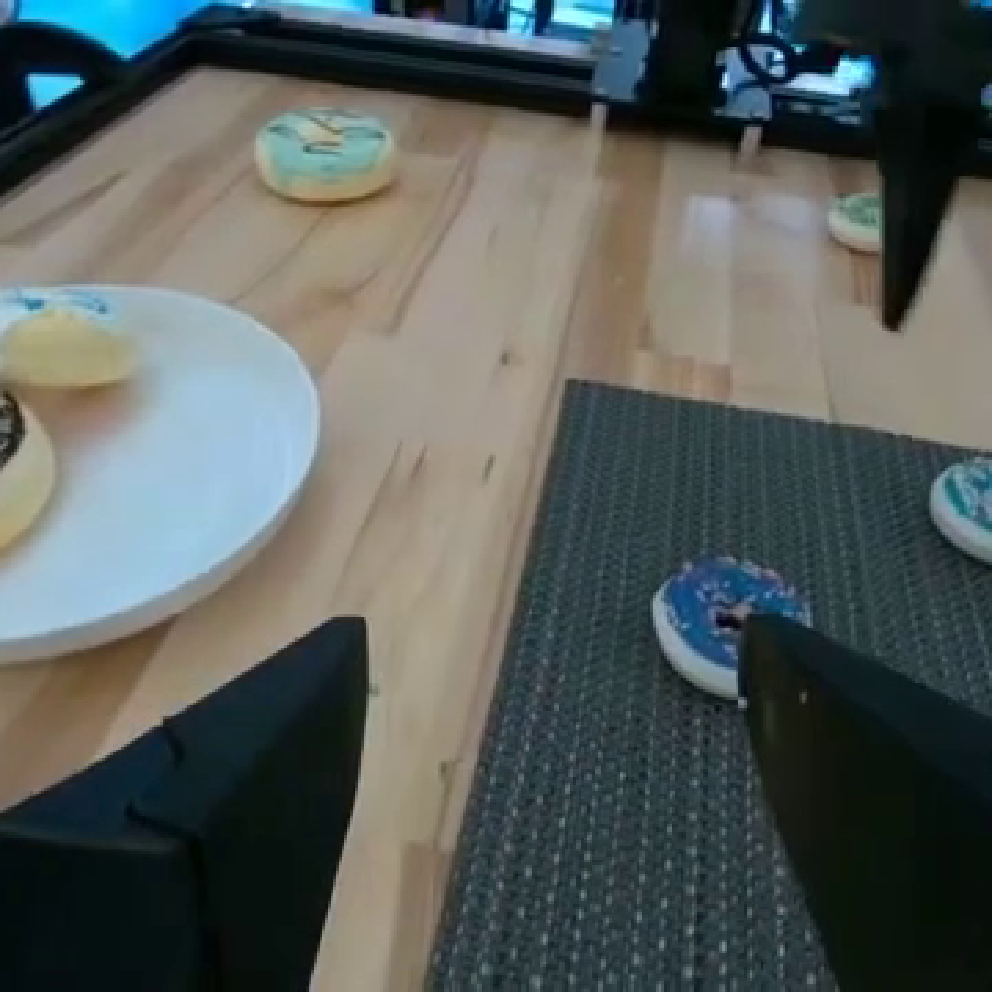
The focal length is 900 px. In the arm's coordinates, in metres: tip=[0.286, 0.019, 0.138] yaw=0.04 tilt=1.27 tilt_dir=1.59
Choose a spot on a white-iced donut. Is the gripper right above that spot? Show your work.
White-iced donut: at (15, 332)
Where the gripper would land: below the picture
Gap right in the picture ≈ -0.163 m
Gap up in the picture ≈ 0.199 m
Picture right, in the arm's axes = (cos(yaw), sin(yaw)) = (cos(0.04), sin(0.04)) = (0.999, 0.040)
Picture up, in the arm's axes = (-sin(yaw), cos(yaw)) = (-0.040, 0.999)
Move = gap right * picture right + gap up * picture up = -0.163 * (0.999, 0.040) + 0.199 * (-0.040, 0.999) = (-0.171, 0.192) m
Goal = tip + move = (0.286, 0.019) + (-0.171, 0.192) = (0.115, 0.211) m
Distance to move = sqrt((-0.171)^2 + 0.192^2) = 0.257 m
Lined up (within 0.02 m)? 0.257 >= 0.02, so no
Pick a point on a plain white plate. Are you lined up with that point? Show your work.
Plain white plate: at (186, 497)
Where the gripper would land: below the picture
Gap right in the picture ≈ -0.106 m
Gap up in the picture ≈ 0.178 m
Picture right, in the arm's axes = (cos(yaw), sin(yaw)) = (cos(0.04), sin(0.04)) = (0.999, 0.040)
Picture up, in the arm's axes = (-sin(yaw), cos(yaw)) = (-0.040, 0.999)
Move = gap right * picture right + gap up * picture up = -0.106 * (0.999, 0.040) + 0.178 * (-0.040, 0.999) = (-0.113, 0.174) m
Goal = tip + move = (0.286, 0.019) + (-0.113, 0.174) = (0.173, 0.193) m
Distance to move = sqrt((-0.113)^2 + 0.174^2) = 0.207 m
Lined up (within 0.02 m)? 0.207 >= 0.02, so no
